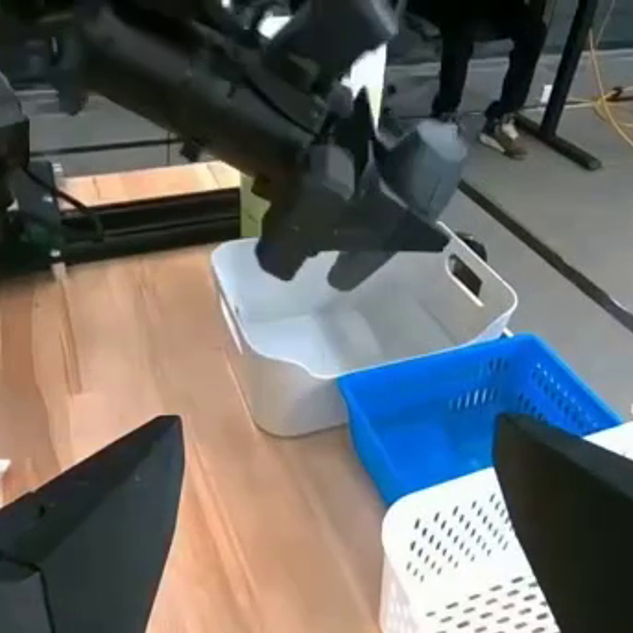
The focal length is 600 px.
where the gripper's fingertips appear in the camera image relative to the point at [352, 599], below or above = above
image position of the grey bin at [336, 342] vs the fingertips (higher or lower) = higher
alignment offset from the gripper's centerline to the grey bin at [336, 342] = right: 2.5 centimetres / down: 12.6 centimetres
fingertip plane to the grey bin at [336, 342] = 36.4 centimetres
